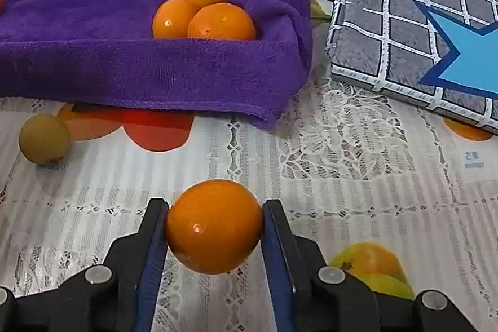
If a zoomed-in crop is centered on the blue star and I want it on the greenish-yellow fruit near (43,133) instead, which way do I slide the crop, right or left?

left

In this photo, which edge of the greenish-yellow fruit near (43,133) faces toward the blue star: right or left?

right

Does the blue star miss out on being the less distant of it and the small orange fruit near (215,222) from the lens?

yes

If you swept your eyes down from the top edge of the picture, which of the small orange fruit near (215,222) or the blue star would you come to first?

the blue star

